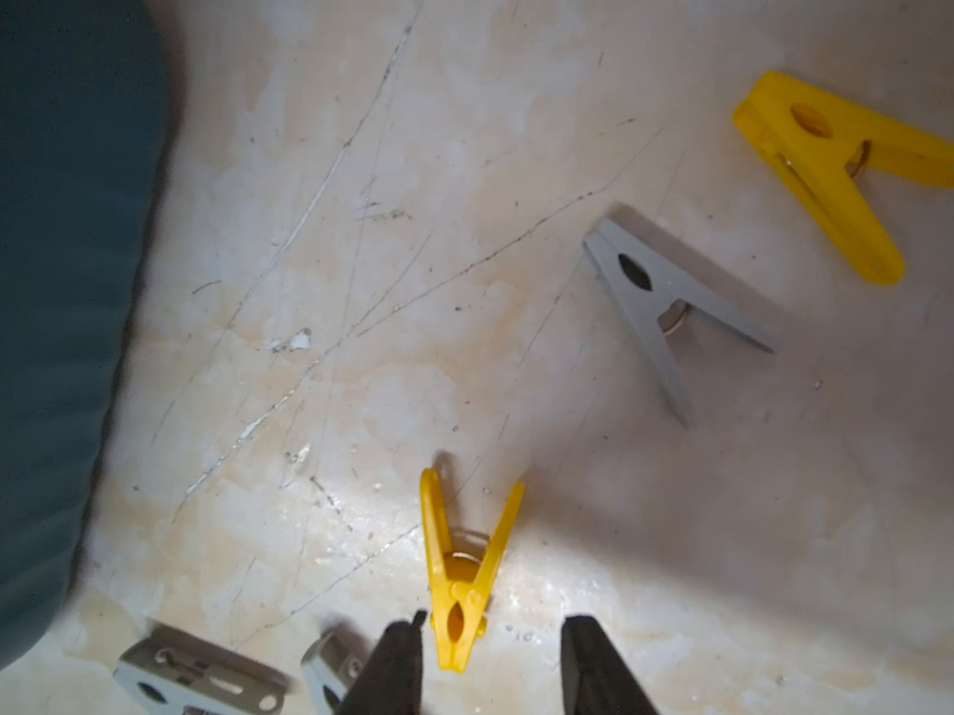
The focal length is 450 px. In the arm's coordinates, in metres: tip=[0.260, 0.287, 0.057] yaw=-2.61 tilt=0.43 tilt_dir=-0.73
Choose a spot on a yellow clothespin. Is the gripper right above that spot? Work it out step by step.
Yellow clothespin: pixel (462, 559)
Where the gripper would land: (521, 568)
Offset right in the image: about -0.018 m
Offset up in the image: about 0.003 m
Image right, in the arm's axes = (cos(yaw), sin(yaw)) = (cos(-2.61), sin(-2.61)) = (-0.862, -0.507)
Image up, in the arm's axes = (-sin(yaw), cos(yaw)) = (0.507, -0.862)
Move = offset right * image right + offset up * image up = -0.018 * (-0.862, -0.507) + 0.003 * (0.507, -0.862) = (0.017, 0.007) m
Goal = tip + move = (0.260, 0.287) + (0.017, 0.007) = (0.277, 0.294) m
Length of the move = sqrt(0.017^2 + 0.007^2) = 0.018 m
Lined up (within 0.02 m)? 0.018 < 0.02, so yes
